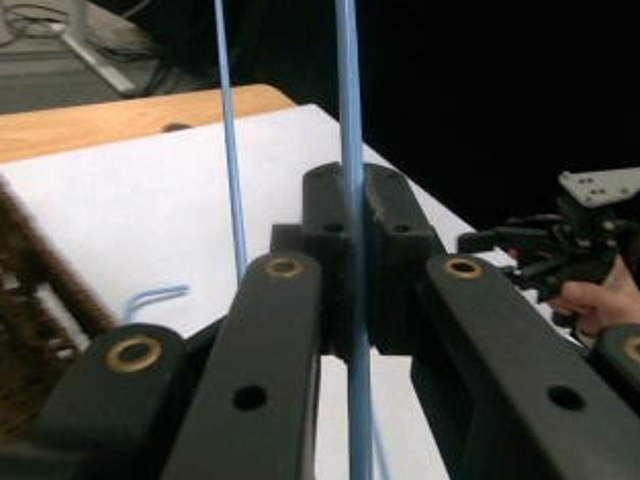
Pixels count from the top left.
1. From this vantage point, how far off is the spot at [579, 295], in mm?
397
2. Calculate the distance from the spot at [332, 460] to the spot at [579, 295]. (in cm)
26.2
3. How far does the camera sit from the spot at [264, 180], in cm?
53.1
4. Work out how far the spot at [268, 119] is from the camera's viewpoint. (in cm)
64.1
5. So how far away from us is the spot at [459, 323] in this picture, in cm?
6.5
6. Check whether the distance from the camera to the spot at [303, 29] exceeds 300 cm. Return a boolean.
False
